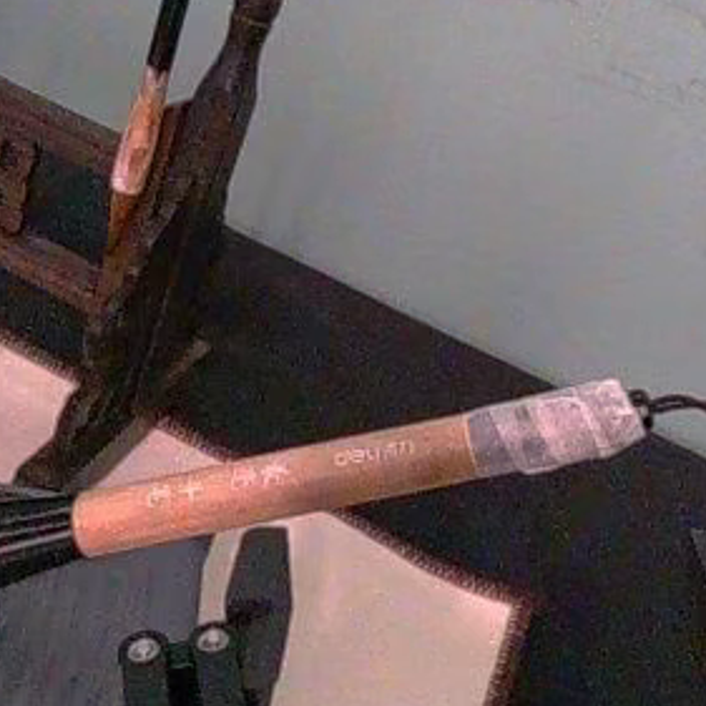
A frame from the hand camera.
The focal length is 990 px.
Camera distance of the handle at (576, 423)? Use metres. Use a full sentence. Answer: The handle at (576, 423) sits 0.19 metres from the camera.
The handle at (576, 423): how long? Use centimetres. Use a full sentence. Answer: The overall length of the handle at (576, 423) works out to 11 centimetres.
